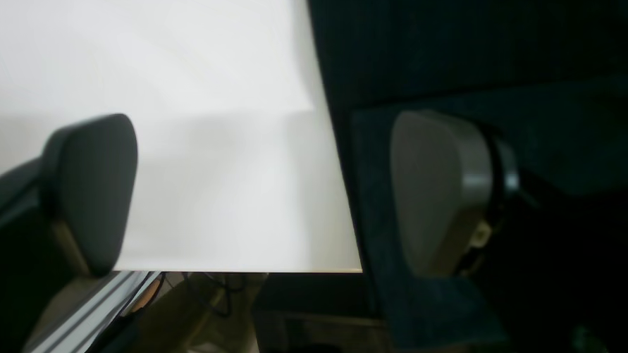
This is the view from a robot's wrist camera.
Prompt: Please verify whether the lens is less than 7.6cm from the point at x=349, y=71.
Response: No.

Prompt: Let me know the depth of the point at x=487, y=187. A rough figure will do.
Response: 7cm.

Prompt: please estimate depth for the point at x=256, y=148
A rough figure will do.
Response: 20cm.

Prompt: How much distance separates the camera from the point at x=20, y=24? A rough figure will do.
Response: 22cm.

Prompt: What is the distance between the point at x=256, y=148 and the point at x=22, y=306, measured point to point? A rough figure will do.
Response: 14cm.

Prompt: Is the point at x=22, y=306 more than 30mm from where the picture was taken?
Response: Yes.

